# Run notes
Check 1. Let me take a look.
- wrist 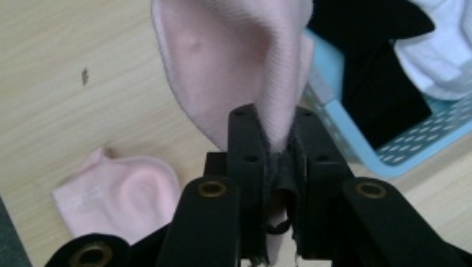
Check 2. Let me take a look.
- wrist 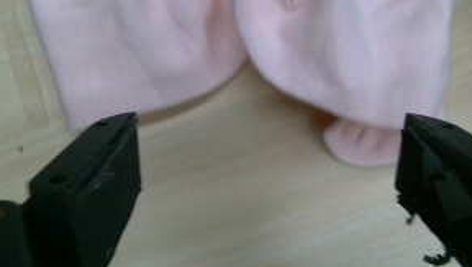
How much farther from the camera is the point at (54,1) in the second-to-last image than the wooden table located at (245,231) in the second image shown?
16.9 centimeters.
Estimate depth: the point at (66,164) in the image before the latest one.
31.9 centimeters.
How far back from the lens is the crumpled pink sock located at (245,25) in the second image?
15.1 centimeters.
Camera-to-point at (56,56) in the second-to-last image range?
32.8 centimeters.
